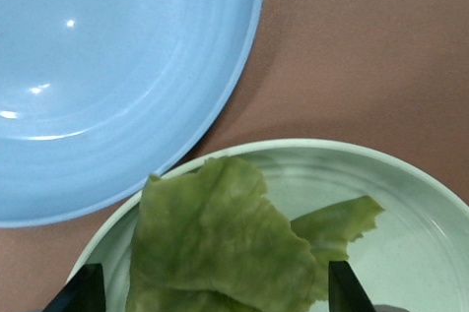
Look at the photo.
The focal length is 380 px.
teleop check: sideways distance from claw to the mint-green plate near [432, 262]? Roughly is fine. 9 centimeters to the right, more or less.
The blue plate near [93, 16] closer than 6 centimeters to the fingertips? no
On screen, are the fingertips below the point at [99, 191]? Yes.
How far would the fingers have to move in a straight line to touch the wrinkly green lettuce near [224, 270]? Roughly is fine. About 2 centimeters from the wrinkly green lettuce near [224, 270].
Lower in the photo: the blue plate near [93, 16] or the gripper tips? The gripper tips are lower in the photo.
